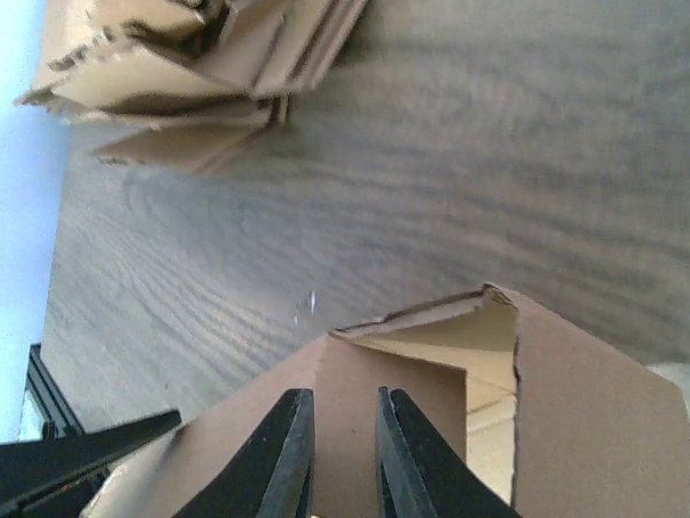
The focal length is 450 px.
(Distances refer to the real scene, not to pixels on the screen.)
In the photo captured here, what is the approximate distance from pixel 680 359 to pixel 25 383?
2.686 ft

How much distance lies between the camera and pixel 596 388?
0.105 meters

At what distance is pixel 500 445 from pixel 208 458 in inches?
4.29

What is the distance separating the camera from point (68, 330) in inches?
21.39

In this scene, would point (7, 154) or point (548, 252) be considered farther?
point (7, 154)

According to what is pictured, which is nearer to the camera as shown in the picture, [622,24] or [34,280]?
[622,24]

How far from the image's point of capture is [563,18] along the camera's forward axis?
16.8 cm

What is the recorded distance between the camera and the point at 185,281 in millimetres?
353

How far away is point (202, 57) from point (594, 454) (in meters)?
0.319

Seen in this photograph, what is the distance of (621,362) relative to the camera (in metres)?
0.112

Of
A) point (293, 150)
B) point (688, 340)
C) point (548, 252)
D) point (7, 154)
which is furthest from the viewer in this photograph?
point (7, 154)

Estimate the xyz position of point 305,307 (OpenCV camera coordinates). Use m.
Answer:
(-0.023, 0.028, 0.258)

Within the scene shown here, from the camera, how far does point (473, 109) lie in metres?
0.192

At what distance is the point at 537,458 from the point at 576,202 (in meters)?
0.105

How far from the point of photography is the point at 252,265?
0.294 m

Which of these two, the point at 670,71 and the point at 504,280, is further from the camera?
the point at 504,280

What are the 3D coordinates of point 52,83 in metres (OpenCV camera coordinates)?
(-0.284, -0.171, 0.420)

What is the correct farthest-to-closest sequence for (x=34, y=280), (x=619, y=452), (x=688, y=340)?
1. (x=34, y=280)
2. (x=688, y=340)
3. (x=619, y=452)

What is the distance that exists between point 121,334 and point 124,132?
0.670 feet

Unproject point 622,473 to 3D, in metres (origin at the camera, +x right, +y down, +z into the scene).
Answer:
(0.063, 0.048, 0.101)

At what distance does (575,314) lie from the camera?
162mm

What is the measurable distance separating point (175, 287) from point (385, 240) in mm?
216

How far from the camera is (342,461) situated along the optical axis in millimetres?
95
